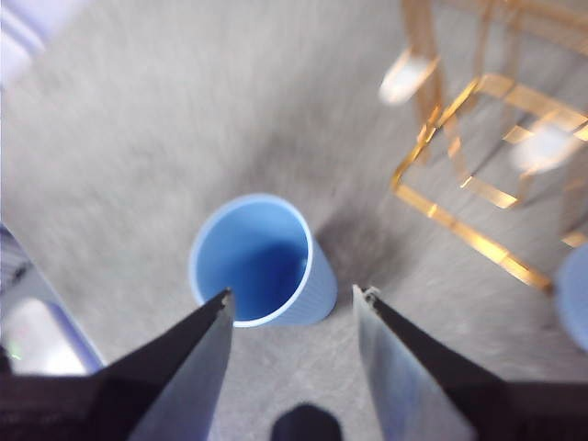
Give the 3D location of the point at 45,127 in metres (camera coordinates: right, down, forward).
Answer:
(-0.334, -0.120, 0.543)

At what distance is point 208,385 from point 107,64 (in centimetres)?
56.1

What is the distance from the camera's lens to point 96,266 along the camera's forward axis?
427 mm

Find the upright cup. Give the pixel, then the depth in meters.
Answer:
[259, 260], 0.321 meters

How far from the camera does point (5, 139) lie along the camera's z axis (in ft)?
1.848

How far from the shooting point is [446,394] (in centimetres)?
7.5

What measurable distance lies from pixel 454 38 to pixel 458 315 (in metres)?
0.257

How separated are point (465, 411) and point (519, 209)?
0.922ft

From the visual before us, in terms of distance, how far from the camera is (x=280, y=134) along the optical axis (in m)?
0.413

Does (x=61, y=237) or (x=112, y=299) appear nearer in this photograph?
(x=112, y=299)

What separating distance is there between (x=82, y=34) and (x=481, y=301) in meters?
0.628

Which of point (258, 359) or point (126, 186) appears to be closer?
point (258, 359)

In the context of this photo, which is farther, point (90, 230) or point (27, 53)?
point (27, 53)

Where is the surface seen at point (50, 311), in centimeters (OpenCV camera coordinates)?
(-25.9, 9.6, 43.1)

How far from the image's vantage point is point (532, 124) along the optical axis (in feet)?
1.094

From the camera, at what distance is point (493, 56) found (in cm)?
36.8

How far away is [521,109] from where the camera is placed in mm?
341

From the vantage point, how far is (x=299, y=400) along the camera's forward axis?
313 mm
